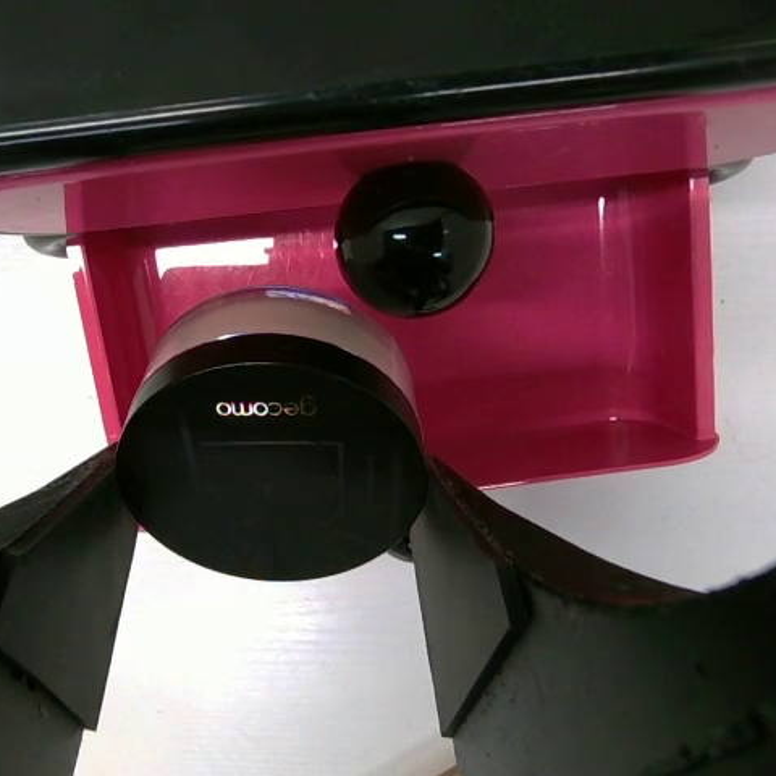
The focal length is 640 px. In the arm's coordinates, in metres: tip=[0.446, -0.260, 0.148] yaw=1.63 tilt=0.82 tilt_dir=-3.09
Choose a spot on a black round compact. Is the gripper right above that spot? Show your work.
Black round compact: pixel (272, 459)
Going straight down, the gripper lands at: (273, 464)
Gap right in the picture ~ 0.001 m
Gap up in the picture ~ 0.006 m
Picture right, in the arm's axes = (cos(yaw), sin(yaw)) = (cos(1.63), sin(1.63)) = (-0.059, 0.998)
Picture up, in the arm's axes = (-sin(yaw), cos(yaw)) = (-0.998, -0.059)
Move = gap right * picture right + gap up * picture up = 0.001 * (-0.059, 0.998) + 0.006 * (-0.998, -0.059) = (-0.006, 0.001) m
New position = tip + move = (0.446, -0.260) + (-0.006, 0.001) = (0.440, -0.259) m
Distance to move = sqrt((-0.006)**2 + 0.001**2) = 0.006 m
Lined up (within 0.02 m)? 0.006 < 0.02, so yes
